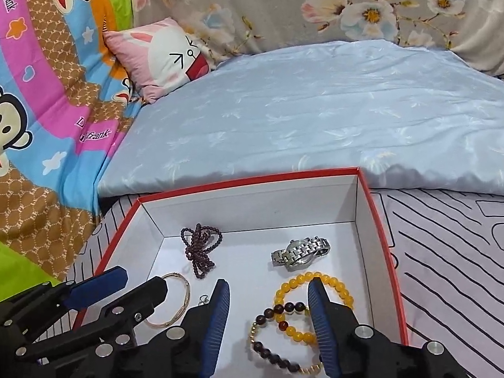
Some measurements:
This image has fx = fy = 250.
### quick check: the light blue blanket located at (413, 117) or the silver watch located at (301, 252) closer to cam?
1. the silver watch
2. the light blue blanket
1

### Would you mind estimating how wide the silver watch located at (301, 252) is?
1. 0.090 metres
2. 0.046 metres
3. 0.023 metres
3

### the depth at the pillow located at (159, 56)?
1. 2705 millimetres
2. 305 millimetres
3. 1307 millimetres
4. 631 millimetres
4

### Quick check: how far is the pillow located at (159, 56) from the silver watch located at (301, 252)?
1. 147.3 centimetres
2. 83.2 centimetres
2

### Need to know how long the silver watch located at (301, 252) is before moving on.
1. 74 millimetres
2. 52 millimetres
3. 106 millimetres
2

